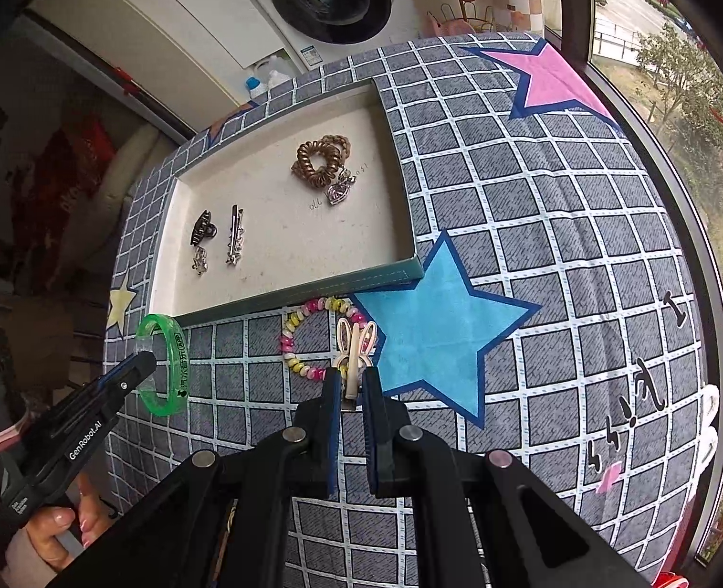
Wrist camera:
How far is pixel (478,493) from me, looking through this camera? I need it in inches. 2.3 inches
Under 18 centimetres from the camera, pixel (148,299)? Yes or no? No
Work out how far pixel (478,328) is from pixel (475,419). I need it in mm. 59 millimetres
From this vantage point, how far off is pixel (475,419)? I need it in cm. 16.5 centimetres
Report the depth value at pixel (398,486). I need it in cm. 5.9 centimetres
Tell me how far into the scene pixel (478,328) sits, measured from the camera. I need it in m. 0.181 metres
